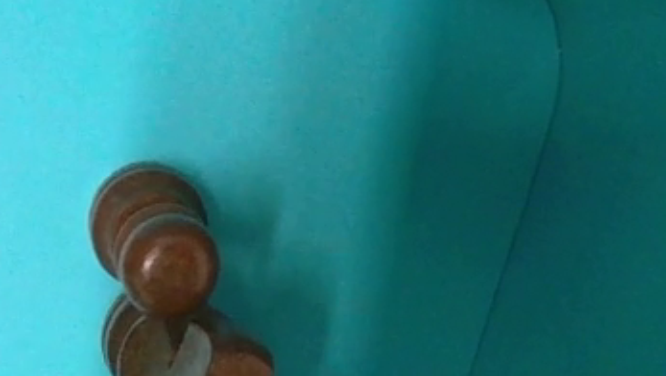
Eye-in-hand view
Prompt: Guess how far the point at (427, 350) is from the lens. Roughly is fine.
Response: Depth: 130 mm.

Prompt: Along the viewing direction, how far away is the point at (519, 94)? Roughly is fine.
Response: I'd estimate 127 mm.

Prompt: What's the depth of the point at (440, 141) in this frame? Roughly is fine.
Response: It's 124 mm away.

Prompt: At what distance from the camera does the point at (271, 340) appear? Roughly is fine.
Response: Its depth is about 121 mm.

Prompt: Find the depth of the point at (333, 196). Roughly is fine.
Response: It's 120 mm away.

Prompt: Work out how far the point at (329, 353) is from the point at (271, 340). Roughly is fine.
Response: Approximately 9 mm.

Prompt: between the point at (95, 8) and the point at (329, 353) which is further from camera
Response: The point at (329, 353), by depth.

Prompt: Estimate the distance that separates the point at (95, 8) and the point at (333, 196). Roughly is fine.
Response: Approximately 42 mm.

